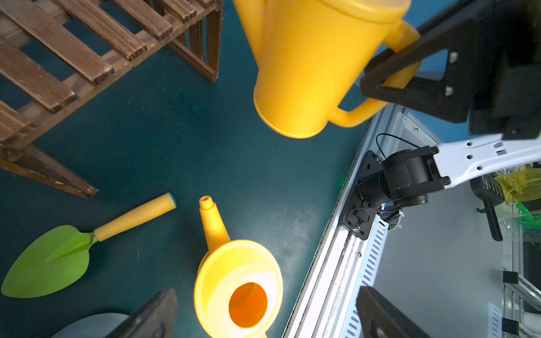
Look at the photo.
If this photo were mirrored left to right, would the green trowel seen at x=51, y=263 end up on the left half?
no
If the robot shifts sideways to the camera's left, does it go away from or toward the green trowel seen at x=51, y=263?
toward
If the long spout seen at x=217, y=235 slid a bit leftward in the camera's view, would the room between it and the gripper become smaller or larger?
larger
